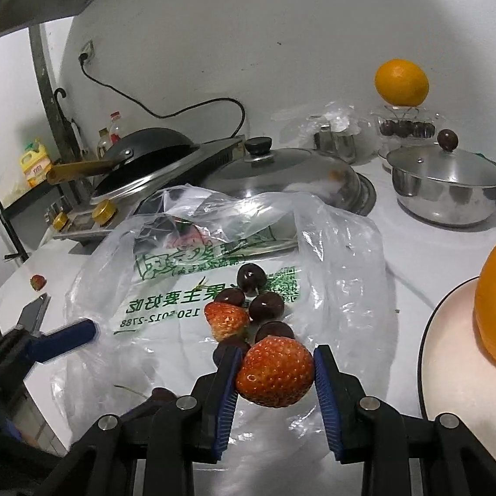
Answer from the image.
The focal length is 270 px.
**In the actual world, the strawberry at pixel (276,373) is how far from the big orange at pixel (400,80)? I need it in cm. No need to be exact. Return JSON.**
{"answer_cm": 45}

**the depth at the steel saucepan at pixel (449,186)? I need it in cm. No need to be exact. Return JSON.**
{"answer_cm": 23}

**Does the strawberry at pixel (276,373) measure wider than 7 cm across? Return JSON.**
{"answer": false}

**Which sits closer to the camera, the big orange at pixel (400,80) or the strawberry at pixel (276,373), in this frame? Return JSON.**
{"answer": "strawberry"}

